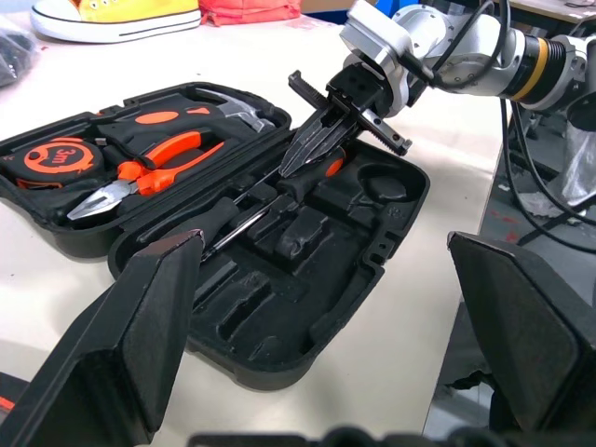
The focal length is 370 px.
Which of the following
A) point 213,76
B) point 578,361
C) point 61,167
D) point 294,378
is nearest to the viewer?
point 578,361

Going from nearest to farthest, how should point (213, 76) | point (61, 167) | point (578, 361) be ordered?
1. point (578, 361)
2. point (61, 167)
3. point (213, 76)

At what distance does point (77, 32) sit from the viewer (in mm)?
495

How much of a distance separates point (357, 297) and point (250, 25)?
63.6 centimetres

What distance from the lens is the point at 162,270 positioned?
75 millimetres

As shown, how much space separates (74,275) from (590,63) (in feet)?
1.317

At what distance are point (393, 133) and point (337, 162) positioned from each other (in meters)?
0.054

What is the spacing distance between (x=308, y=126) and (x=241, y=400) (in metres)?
0.206

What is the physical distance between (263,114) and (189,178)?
0.452 feet

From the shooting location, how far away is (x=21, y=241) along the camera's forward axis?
227 mm

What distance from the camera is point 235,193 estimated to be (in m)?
0.275

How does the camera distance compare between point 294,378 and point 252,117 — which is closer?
point 294,378

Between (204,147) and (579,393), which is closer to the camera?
(579,393)

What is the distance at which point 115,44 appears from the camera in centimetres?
53.0

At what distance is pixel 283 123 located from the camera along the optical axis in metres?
0.357

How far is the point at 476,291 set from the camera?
8.9 cm

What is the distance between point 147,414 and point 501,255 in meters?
0.079

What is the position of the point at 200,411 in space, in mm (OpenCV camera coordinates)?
(-44, 87, 168)

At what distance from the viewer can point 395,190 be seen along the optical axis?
31.1 cm

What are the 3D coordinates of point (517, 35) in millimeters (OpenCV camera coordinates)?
(174, -148, 282)

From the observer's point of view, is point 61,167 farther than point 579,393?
Yes

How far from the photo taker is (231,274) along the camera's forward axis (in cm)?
22.2

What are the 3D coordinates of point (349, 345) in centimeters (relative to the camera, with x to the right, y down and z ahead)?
(3.0, 6.9, 20.6)
